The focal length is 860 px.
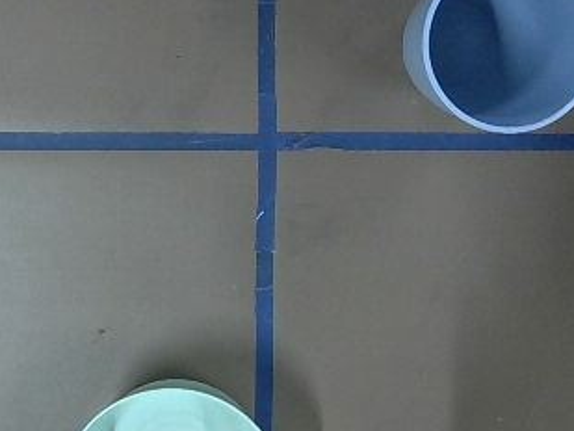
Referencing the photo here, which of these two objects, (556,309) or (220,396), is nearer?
(220,396)

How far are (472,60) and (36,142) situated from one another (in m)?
0.25

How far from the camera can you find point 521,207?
499 millimetres

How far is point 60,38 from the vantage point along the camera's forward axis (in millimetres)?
465

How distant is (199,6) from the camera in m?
0.47

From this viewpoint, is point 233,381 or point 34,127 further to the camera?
point 233,381

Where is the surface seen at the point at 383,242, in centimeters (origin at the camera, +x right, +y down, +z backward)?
(5.5, 1.5, -49.7)

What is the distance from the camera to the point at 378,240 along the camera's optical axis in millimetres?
497

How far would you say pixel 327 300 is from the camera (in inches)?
19.72

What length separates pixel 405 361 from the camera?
510 millimetres

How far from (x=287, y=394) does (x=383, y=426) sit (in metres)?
0.06

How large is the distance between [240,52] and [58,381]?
216 millimetres

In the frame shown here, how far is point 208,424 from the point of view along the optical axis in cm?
50.5

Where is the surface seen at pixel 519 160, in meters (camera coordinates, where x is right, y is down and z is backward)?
(0.131, -0.031, -0.494)

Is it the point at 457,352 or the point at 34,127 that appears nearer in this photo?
the point at 34,127

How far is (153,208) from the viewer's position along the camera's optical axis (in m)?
0.48

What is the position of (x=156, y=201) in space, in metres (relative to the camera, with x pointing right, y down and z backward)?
(-0.073, -0.008, -0.485)

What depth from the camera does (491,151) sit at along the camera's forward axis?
492 millimetres

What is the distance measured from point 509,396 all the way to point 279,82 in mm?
227

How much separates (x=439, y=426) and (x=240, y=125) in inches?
8.30

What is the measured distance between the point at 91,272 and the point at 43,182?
0.06 m
